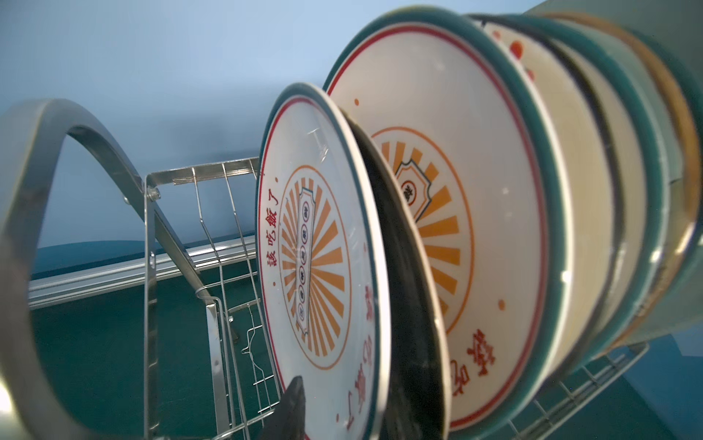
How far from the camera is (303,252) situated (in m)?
0.15

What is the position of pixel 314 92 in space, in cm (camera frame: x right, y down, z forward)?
(-1.2, -5.0, 9.1)

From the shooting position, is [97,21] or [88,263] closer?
[97,21]

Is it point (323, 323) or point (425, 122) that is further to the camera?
point (323, 323)

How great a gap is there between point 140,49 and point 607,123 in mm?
354

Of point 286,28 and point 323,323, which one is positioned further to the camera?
point 286,28

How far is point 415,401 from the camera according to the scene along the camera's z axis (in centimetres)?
7.2

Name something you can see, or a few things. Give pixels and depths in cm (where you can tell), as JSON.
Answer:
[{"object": "larger sunburst plate", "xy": [456, 190], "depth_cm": 9.8}, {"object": "dark plate", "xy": [400, 285]}, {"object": "small orange-sunburst white plate", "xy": [315, 243], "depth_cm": 13.4}]

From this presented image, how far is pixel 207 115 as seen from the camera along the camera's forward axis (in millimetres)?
306

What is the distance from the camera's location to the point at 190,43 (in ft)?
0.82

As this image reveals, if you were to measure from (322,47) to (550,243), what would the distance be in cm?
32.4

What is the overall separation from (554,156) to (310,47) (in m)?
0.31

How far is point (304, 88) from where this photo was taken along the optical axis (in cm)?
10.1

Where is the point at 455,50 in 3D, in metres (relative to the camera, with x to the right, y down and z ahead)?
(0.035, -0.057, 0.080)

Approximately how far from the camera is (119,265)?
406 millimetres

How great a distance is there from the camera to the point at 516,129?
0.07 metres

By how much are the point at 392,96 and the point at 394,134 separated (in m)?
0.02

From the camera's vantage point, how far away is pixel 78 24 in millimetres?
214
